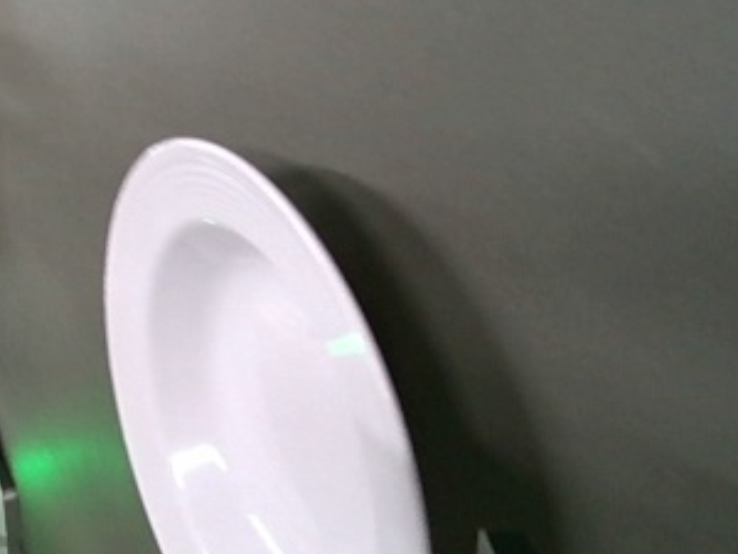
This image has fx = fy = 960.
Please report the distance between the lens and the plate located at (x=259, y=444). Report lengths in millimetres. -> 373mm.
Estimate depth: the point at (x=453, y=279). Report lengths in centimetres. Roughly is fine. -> 27cm.
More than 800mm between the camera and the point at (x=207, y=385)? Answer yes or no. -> No.
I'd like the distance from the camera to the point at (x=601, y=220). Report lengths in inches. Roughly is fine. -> 9in.
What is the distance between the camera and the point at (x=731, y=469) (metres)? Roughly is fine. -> 0.21m.
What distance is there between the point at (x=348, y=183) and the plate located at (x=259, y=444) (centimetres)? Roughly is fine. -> 12cm.
